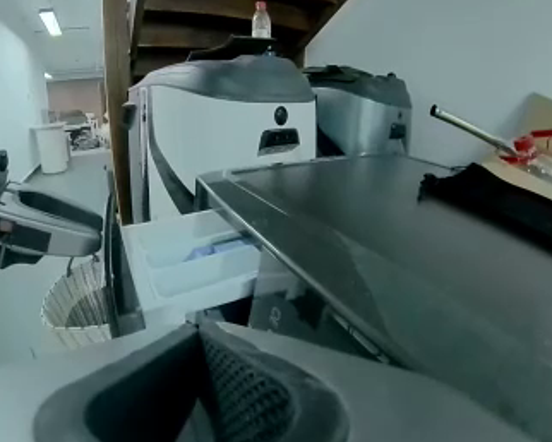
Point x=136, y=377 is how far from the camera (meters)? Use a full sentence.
The distance between the lens and point x=136, y=377 is 0.067 m.
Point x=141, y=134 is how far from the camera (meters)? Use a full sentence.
The distance between the lens and point x=141, y=134 is 0.758 m.
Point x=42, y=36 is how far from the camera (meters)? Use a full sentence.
The distance between the lens and point x=42, y=36 is 2.396 m.
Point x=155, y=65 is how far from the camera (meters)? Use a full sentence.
The distance between the lens and point x=155, y=65 is 1.380 m.
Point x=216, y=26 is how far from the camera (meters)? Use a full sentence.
The distance between the lens and point x=216, y=26 is 1.359 m.
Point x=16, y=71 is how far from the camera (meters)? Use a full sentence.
The distance between the lens and point x=16, y=71 is 2.011 m.
